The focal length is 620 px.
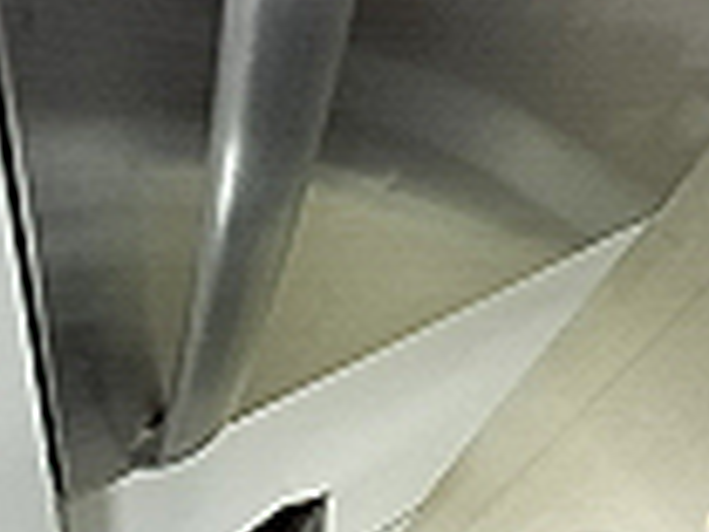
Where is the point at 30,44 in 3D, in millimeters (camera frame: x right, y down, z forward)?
(-88, -61, 179)

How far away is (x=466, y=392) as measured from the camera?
0.918 metres

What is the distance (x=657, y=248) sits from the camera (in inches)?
34.32

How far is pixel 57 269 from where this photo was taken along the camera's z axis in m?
0.242

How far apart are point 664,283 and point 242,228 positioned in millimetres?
824

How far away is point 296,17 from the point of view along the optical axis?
174 millimetres

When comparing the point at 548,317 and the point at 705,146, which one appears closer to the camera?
the point at 705,146

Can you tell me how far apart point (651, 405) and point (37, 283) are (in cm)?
95.4

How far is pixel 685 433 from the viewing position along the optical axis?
0.914m

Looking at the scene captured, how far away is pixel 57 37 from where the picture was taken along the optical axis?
18.1 centimetres

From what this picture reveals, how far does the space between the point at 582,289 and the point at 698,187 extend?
0.214m

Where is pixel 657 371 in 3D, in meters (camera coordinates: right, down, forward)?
(0.478, 0.167, 0.927)

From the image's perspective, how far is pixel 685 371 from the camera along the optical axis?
2.910 feet

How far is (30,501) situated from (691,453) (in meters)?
0.912

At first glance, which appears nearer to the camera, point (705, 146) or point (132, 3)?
point (132, 3)

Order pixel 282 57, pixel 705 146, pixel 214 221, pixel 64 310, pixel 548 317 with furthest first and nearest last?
pixel 548 317
pixel 705 146
pixel 64 310
pixel 214 221
pixel 282 57

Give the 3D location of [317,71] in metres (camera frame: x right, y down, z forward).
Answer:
(-0.011, -0.059, 0.188)

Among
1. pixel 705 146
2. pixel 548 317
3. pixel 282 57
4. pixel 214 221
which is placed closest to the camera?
pixel 282 57

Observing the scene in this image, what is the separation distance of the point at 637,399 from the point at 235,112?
3.162 ft

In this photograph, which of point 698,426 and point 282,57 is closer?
point 282,57

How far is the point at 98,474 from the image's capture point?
369 millimetres

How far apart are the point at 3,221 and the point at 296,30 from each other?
11.7 cm

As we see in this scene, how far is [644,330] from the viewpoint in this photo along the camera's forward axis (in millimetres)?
925
